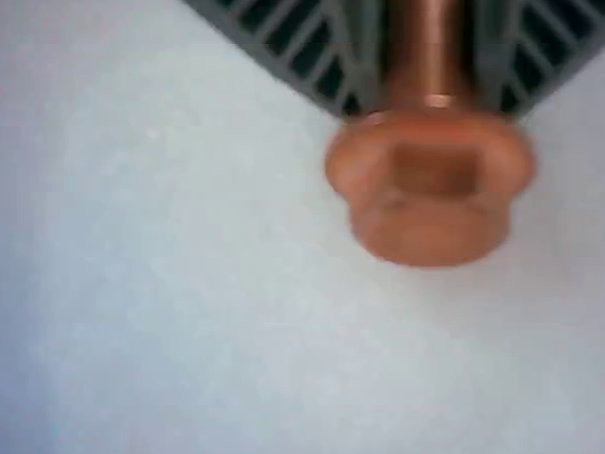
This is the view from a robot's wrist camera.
the spot at pixel x=543, y=149 z-depth: 0.121 meters
the spot at pixel x=598, y=94 depth estimate: 0.115 meters
depth of the spot at pixel x=24, y=29: 0.119 meters
the spot at pixel x=72, y=57 depth from viewpoint: 0.120 meters
the spot at pixel x=536, y=135 z-depth: 0.120 meters
